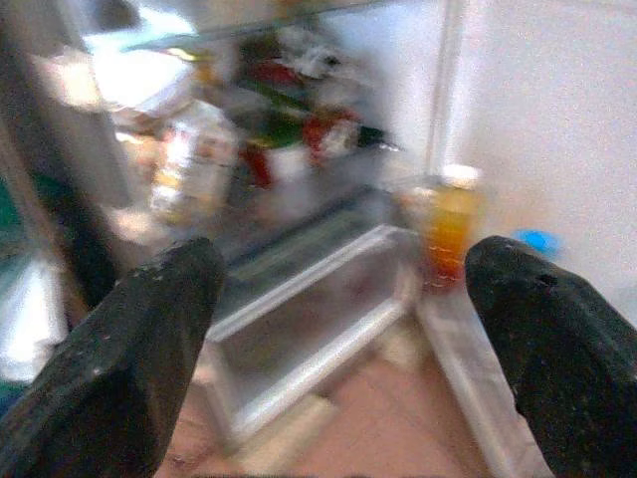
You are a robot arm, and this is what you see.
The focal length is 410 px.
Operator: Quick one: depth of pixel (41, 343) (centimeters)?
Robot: 52.3 cm from the camera.
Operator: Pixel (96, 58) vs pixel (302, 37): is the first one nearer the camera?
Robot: yes
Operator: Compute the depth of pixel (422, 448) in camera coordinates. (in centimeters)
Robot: That's 83.4 cm.
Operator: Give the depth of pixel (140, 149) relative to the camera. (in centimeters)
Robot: Roughly 60.2 cm from the viewpoint.
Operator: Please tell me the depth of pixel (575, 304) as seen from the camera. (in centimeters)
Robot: About 6.8 cm from the camera.
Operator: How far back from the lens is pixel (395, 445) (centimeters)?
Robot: Roughly 83.8 cm.
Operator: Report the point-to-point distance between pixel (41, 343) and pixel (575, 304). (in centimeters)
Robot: roughly 62.0 cm
